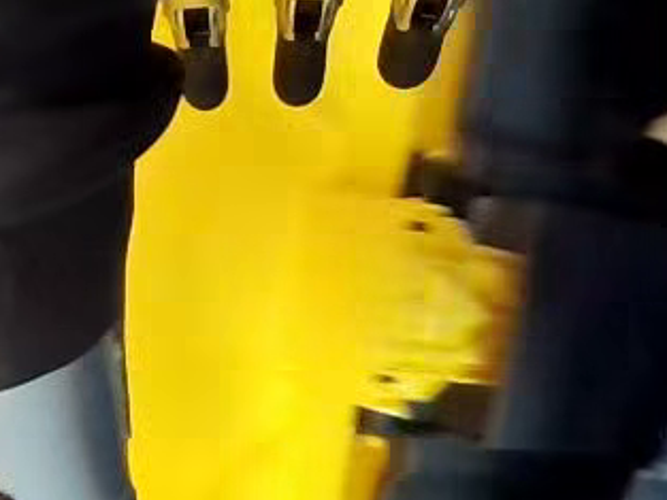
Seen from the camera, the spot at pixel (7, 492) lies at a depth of 6 cm.
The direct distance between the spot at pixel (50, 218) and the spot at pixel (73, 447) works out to 3 cm.
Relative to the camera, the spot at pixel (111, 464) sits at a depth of 7 cm.
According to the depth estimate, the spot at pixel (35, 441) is 6 cm from the camera.
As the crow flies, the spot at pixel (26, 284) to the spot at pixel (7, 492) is 2 cm.
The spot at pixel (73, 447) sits 7 cm from the camera.
